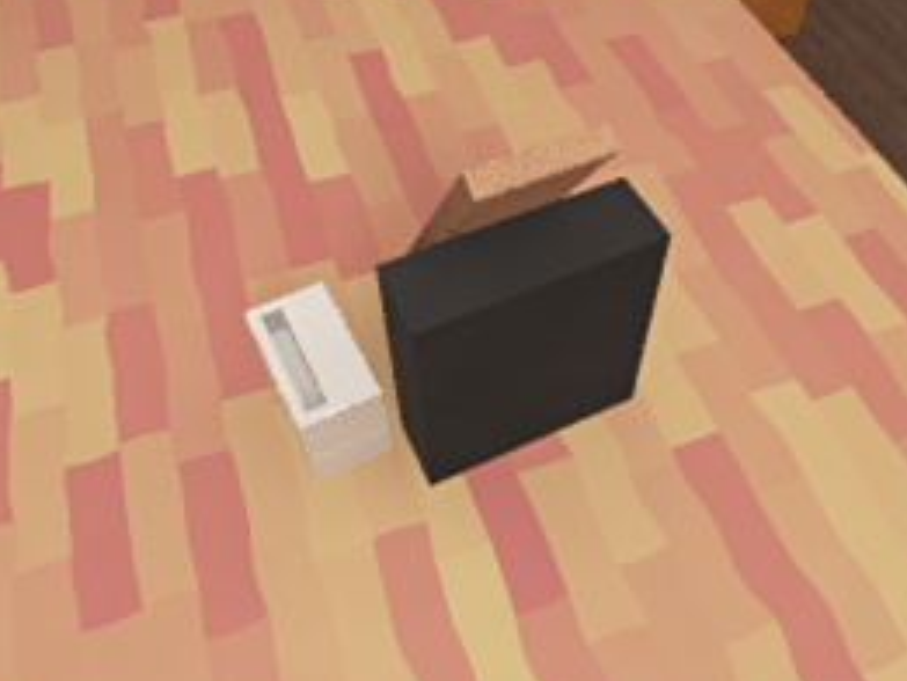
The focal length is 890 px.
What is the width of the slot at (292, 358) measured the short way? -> 10 mm.
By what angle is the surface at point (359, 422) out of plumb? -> 1°.
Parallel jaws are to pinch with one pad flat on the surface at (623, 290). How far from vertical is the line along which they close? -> 90°.
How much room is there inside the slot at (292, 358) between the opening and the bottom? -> 16 mm.
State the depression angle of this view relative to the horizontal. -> 55°.
